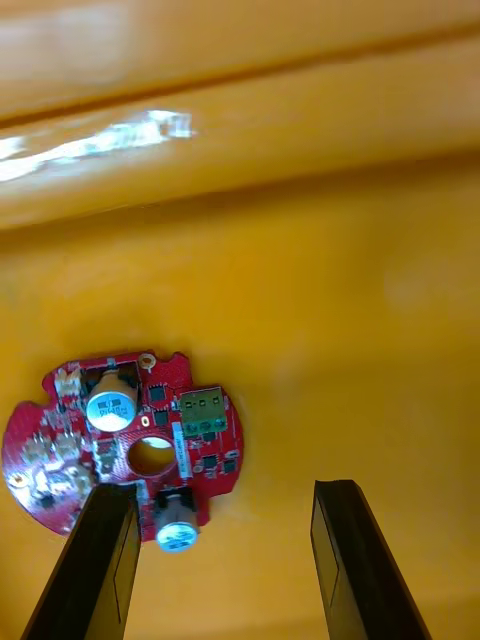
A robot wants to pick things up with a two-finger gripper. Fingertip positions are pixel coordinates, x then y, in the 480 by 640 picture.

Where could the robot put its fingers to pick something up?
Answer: [[133, 477], [209, 546]]

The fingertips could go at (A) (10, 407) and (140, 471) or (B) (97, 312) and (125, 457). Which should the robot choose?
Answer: B

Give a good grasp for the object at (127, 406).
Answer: [[58, 380], [168, 398]]

